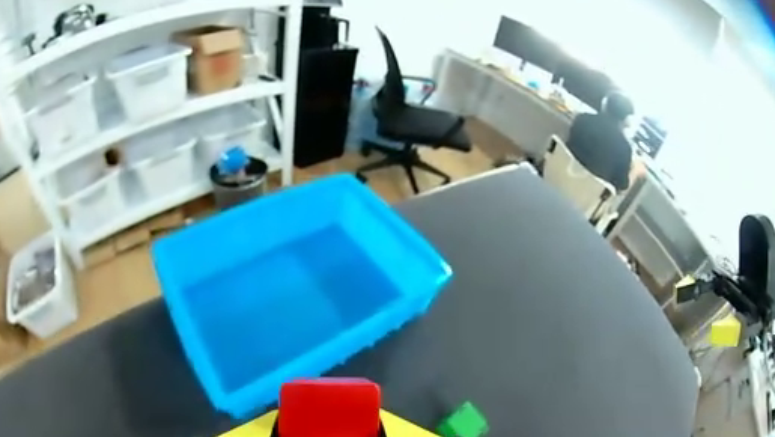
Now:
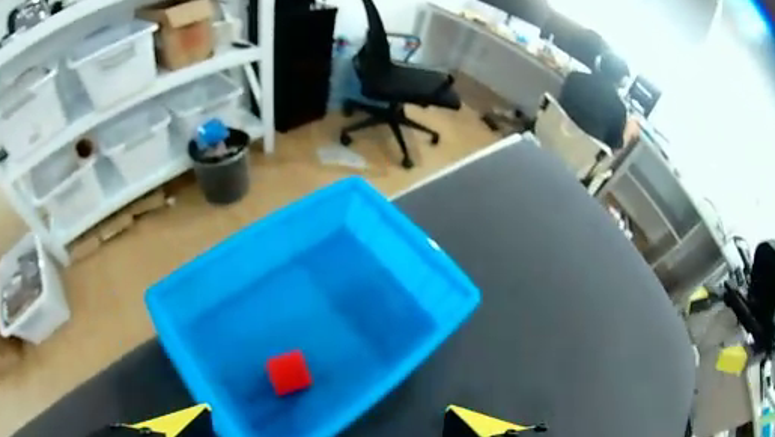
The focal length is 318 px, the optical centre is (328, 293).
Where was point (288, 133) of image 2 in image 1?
[306, 169]
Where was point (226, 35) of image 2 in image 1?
[254, 67]
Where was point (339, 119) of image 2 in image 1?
[356, 159]
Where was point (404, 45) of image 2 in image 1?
[421, 89]
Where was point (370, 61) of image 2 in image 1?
[387, 101]
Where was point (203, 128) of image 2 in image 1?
[226, 155]
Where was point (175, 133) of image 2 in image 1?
[198, 156]
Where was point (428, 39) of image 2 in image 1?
[445, 85]
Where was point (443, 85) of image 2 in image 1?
[454, 126]
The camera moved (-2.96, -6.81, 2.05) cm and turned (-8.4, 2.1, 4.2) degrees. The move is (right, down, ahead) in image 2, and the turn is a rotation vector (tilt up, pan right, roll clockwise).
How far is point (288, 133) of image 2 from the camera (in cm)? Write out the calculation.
Same point in image 1: (306, 169)
Lens distortion: too large to triangulate
Depth by eye ≈ 154.2 cm
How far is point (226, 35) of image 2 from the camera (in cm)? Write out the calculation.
Same point in image 1: (254, 67)
Lens distortion: too large to triangulate
Depth by eye ≈ 91.2 cm
